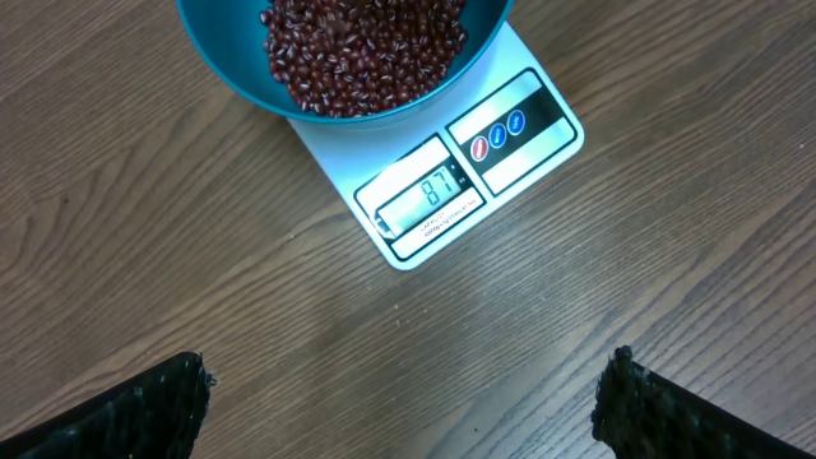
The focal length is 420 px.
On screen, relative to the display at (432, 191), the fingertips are lower.
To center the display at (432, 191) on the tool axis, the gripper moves 0.015 metres right and 0.023 metres down.
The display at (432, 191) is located 0.182 metres from the end effector's fingertips.
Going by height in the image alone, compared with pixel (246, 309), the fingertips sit lower.
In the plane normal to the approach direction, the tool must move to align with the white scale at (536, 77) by 0.081 metres right and 0.044 metres up.
